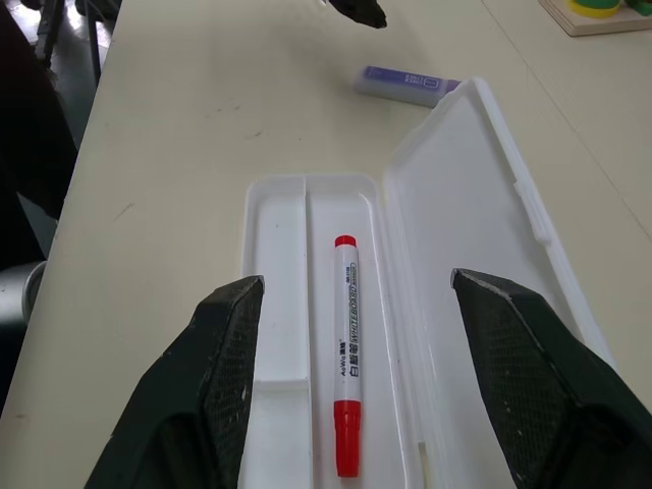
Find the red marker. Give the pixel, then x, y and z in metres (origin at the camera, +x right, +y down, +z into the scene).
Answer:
[347,358], at (0.014, 0.058, 0.206)

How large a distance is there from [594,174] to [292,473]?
29.6cm

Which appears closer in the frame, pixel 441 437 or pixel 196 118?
pixel 441 437

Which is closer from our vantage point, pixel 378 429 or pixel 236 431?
pixel 236 431

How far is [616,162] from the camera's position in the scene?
1.016ft

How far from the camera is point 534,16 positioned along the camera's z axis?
1.330ft

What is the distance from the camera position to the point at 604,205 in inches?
11.36

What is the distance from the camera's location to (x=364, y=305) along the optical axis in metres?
0.236

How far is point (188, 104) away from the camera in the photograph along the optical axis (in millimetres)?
321

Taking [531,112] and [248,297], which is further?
[531,112]

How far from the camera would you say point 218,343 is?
0.069 meters

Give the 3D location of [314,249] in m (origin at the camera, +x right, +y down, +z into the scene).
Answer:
(-0.004, 0.003, 0.255)

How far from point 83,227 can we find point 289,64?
0.704 feet

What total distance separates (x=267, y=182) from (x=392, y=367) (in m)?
0.146

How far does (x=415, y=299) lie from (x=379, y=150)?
0.123 meters

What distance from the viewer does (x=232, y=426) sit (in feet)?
0.238

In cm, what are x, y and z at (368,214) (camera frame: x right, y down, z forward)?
(3.1, -2.0, 26.8)

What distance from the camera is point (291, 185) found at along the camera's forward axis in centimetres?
27.9
